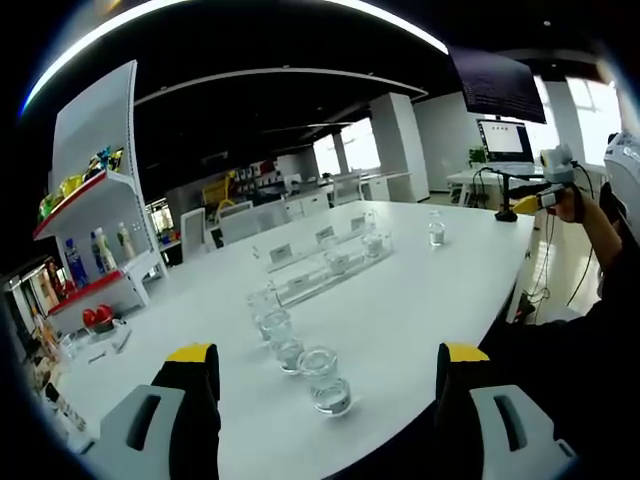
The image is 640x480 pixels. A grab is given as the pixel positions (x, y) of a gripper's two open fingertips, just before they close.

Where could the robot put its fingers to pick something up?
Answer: [[297, 389], [352, 368]]

